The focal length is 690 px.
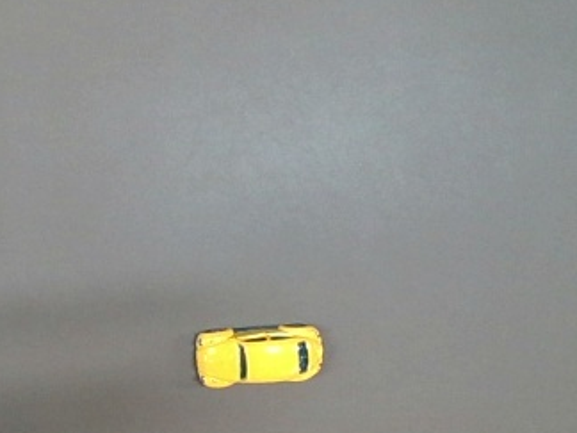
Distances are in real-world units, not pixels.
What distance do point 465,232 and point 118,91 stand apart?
31.8 cm

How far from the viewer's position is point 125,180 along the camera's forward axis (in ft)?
1.887

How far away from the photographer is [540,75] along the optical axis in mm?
619

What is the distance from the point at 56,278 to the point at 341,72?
29.8 centimetres

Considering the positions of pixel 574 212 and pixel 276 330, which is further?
pixel 574 212

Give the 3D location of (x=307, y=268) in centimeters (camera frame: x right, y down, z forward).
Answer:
(1.5, 4.5, 59.6)

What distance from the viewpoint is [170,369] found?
22.90 inches

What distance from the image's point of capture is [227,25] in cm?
58.5

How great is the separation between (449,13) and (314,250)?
227 mm

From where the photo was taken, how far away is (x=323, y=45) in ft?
1.954

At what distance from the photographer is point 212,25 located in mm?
583

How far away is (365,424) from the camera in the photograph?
604mm

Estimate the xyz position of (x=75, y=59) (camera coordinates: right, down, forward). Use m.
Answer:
(-0.178, -0.132, 0.568)

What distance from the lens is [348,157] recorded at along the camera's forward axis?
1.967ft

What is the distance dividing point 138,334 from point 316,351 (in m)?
0.152

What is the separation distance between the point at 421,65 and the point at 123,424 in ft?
1.306

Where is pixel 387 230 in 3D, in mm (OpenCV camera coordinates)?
(82, 13, 605)

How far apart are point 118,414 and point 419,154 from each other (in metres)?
0.341

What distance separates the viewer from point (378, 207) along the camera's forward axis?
0.603m
